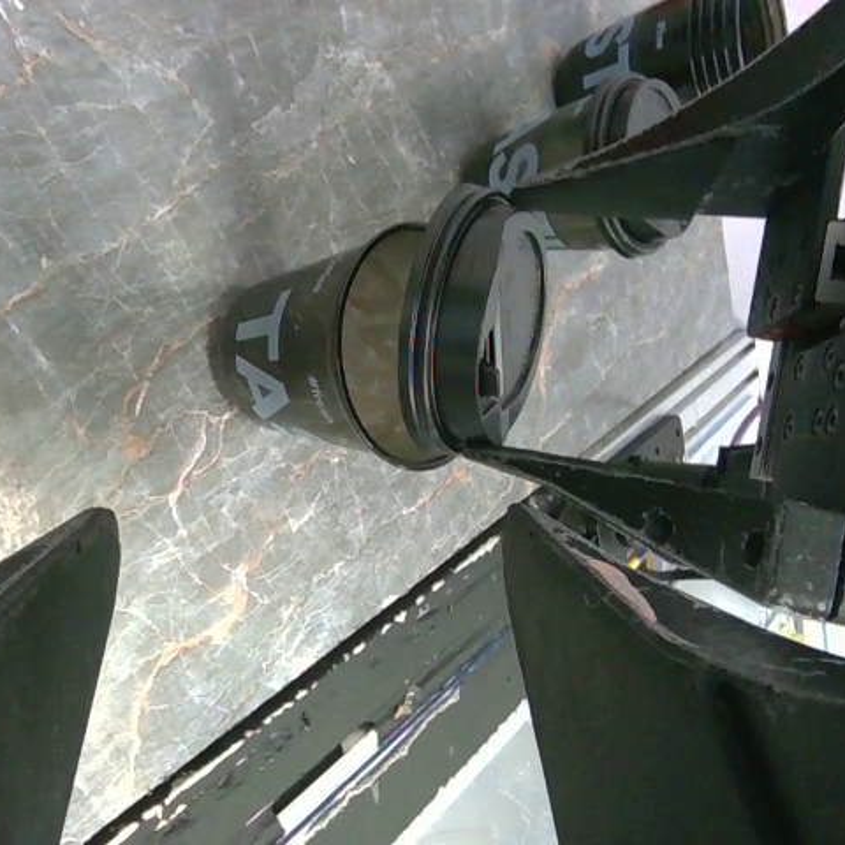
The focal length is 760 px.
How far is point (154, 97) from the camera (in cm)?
30.2
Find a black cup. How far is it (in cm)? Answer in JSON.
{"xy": [374, 351], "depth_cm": 23.8}
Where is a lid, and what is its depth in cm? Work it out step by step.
Position in the image: (472, 303)
Edges: (459, 447), (487, 188)
Apparent span = √((487 − 459)² + (447 − 188)²) = 261 px
Actual span ≈ 8.0 cm
Depth = focal length × actual span ÷ apparent span = 760 × 8.0 ÷ 261 = 23.3 cm
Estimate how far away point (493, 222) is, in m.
0.226
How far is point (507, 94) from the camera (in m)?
0.463
